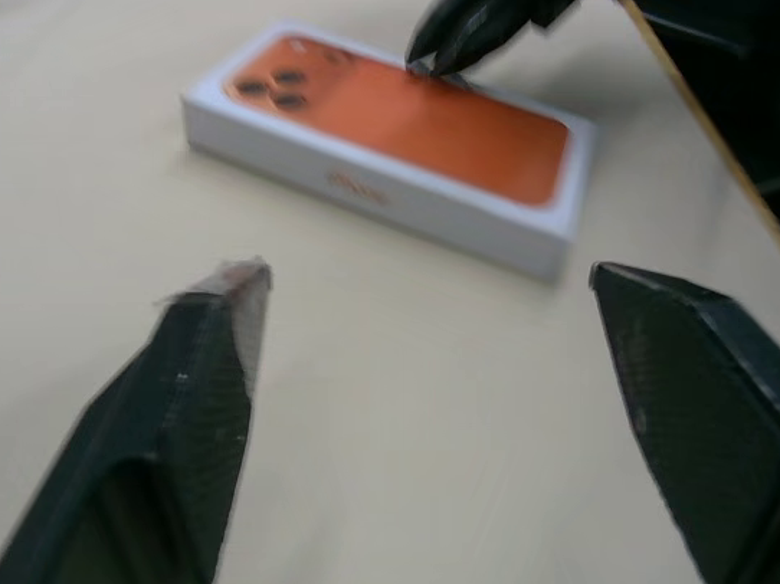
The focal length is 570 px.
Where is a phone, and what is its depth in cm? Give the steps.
Location: (393, 112)
Opposite edges: (249, 62), (561, 169)
Apparent size = √((561 − 249)² + (169 − 62)²) = 330 px
Actual size ≈ 15.6 cm
Distance = focal length × actual size ÷ apparent size = 570 × 15.6 ÷ 330 = 26.9 cm
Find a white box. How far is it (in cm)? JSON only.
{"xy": [524, 236], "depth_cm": 23.1}
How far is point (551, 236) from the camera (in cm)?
23.0
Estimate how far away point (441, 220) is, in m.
0.236
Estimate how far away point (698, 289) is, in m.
0.077
